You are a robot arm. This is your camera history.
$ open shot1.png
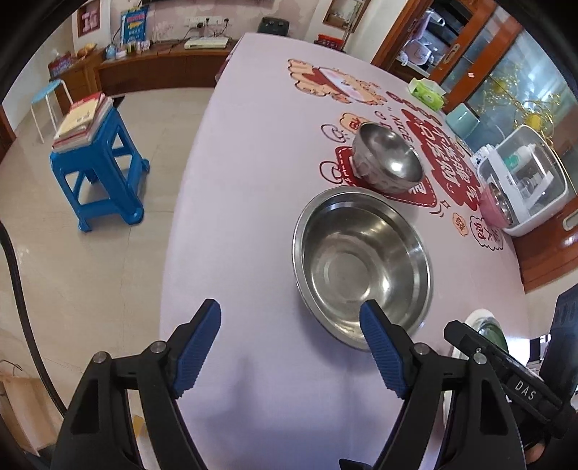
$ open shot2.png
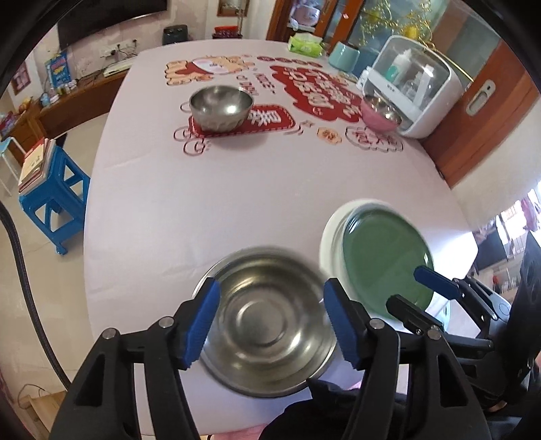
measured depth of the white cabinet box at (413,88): 15.1 in
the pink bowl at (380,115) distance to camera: 15.5 in
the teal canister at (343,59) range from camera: 23.5 in
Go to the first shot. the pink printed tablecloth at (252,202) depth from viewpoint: 9.1 in
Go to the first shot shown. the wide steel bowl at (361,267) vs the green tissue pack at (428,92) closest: The wide steel bowl
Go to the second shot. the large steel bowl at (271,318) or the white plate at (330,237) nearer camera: The large steel bowl
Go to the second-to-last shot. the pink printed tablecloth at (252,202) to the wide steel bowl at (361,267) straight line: 5.4 in
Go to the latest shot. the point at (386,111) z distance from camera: 17.4 in
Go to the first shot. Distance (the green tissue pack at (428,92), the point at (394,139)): 24.9 in
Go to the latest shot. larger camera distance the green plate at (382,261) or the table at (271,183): The table
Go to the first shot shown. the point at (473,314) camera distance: 9.5 in
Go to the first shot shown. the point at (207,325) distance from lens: 3.8 in
